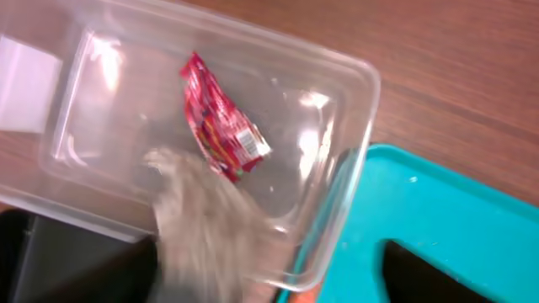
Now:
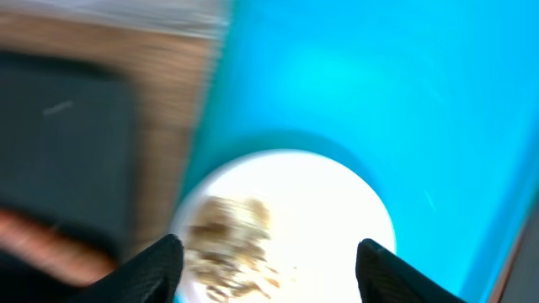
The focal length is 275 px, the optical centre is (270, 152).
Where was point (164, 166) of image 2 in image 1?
out of view
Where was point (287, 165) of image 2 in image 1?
out of view
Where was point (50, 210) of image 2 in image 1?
out of view
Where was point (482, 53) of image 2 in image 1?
[491, 271]
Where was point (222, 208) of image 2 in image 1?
out of view
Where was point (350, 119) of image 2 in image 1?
out of view
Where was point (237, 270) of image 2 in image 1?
out of view
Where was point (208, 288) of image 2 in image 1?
out of view
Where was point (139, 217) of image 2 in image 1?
out of view
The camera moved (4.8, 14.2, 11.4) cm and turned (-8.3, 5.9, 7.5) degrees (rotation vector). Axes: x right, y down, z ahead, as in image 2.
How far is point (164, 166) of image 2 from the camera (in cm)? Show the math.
In image 1: out of view, so can't triangulate
Estimated depth ≈ 22.7 cm
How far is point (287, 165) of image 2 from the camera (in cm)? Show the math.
In image 1: out of view, so can't triangulate
Estimated depth ≈ 22.6 cm
